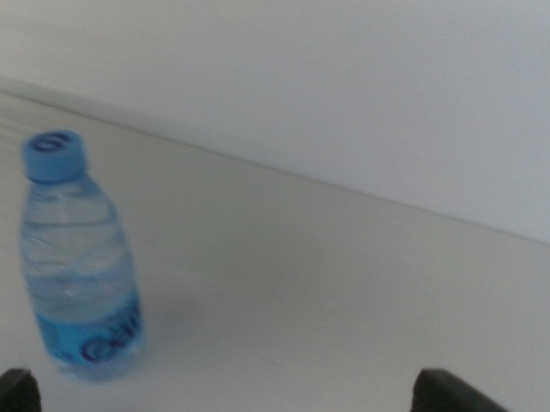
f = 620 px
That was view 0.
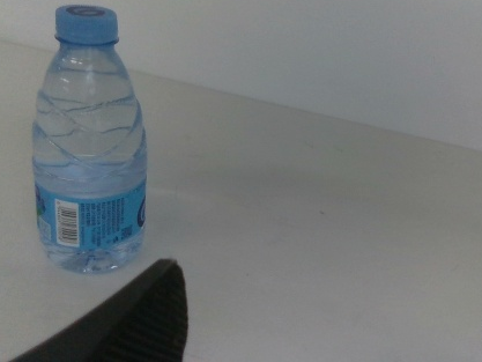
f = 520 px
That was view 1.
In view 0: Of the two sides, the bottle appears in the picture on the left.
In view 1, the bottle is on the left.
